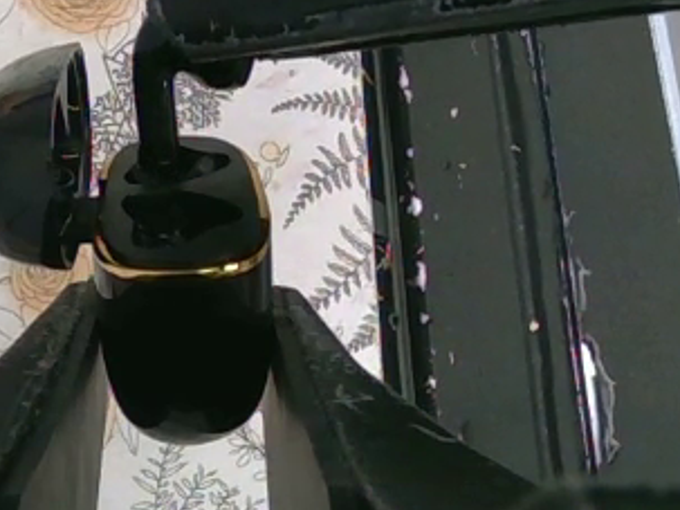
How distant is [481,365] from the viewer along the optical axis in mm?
357

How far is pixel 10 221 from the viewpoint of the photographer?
106 mm

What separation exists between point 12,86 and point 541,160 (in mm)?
302

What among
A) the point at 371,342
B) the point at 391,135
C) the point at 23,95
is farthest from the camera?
the point at 391,135

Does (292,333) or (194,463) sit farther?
(194,463)

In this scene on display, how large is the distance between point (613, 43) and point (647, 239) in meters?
0.084

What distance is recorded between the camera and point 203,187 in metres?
0.123

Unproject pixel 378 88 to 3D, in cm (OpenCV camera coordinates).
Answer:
(1.4, -6.3, 36.9)

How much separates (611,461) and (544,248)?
0.079m

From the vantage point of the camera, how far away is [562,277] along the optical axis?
1.244 feet

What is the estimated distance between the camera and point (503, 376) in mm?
359

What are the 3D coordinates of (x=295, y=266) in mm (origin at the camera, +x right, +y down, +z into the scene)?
(-16, 4, 337)

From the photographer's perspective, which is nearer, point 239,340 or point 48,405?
point 48,405

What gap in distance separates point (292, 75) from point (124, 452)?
5.83 inches

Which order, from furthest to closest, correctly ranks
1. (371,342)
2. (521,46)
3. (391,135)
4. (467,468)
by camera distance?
(521,46) > (391,135) > (371,342) > (467,468)

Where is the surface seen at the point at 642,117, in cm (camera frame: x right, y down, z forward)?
(12.2, -5.7, 41.2)

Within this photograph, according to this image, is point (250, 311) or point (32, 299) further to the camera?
point (32, 299)

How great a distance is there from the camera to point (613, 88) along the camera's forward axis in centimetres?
41.0

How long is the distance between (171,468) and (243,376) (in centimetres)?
19.4

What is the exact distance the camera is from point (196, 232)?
0.116 meters

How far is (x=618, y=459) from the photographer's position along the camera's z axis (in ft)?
1.202

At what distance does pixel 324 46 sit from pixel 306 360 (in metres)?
0.039

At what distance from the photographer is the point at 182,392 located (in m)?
0.120
